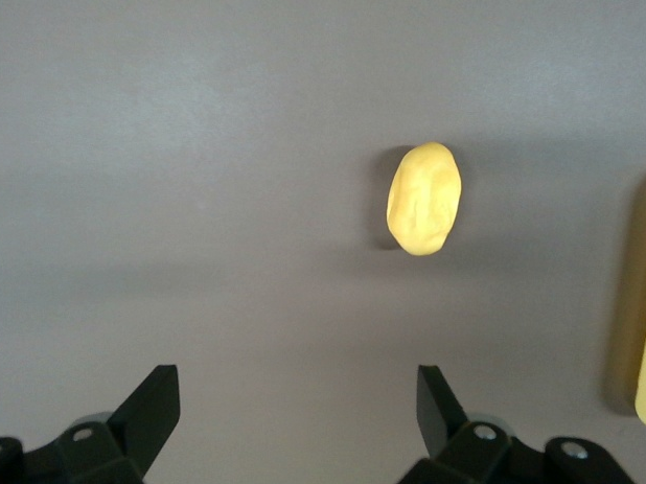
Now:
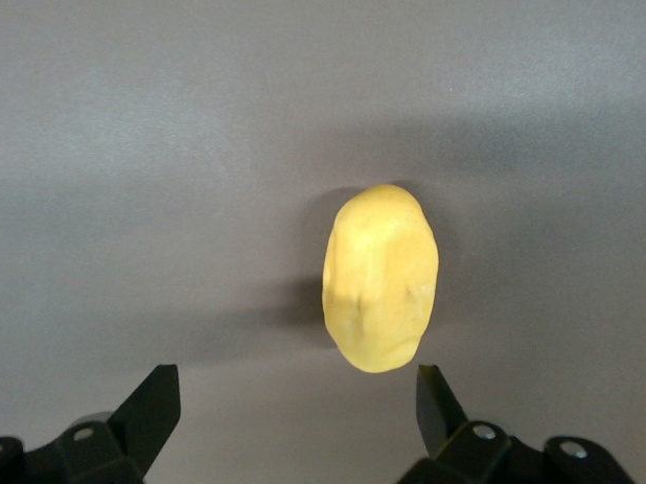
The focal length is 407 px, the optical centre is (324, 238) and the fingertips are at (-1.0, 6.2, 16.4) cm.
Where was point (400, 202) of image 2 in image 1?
[442, 151]
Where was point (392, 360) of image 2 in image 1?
[429, 246]
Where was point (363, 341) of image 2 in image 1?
[413, 232]
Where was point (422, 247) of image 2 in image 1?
[453, 178]
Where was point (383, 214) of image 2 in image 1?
[432, 158]
